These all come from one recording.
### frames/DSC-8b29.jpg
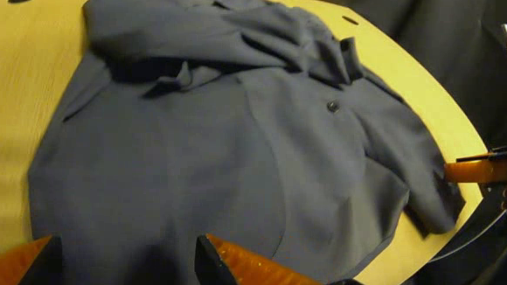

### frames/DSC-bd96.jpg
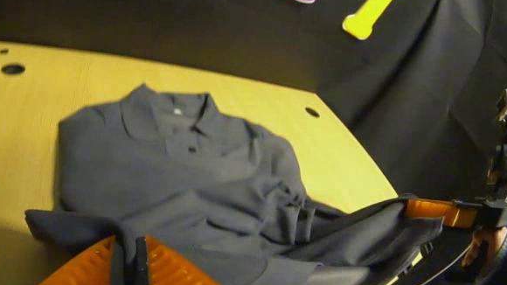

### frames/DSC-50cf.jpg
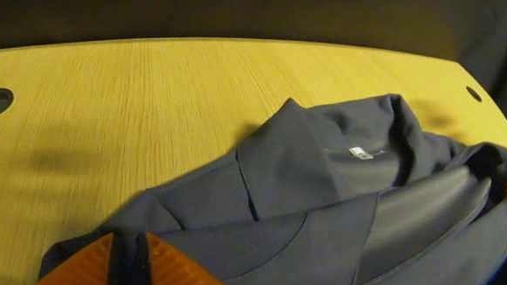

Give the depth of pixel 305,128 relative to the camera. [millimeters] 220 mm
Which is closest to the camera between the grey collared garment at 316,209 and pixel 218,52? the grey collared garment at 316,209
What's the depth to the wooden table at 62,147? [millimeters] 177 mm
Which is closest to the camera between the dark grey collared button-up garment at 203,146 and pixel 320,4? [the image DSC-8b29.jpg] the dark grey collared button-up garment at 203,146
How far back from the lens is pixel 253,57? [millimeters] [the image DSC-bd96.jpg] 730 mm
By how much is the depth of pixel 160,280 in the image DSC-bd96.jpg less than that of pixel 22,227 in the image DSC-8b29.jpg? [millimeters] 31 mm
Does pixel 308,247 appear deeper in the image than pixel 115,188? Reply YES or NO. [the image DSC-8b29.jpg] YES
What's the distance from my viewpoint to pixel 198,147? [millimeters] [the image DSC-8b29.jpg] 216 mm
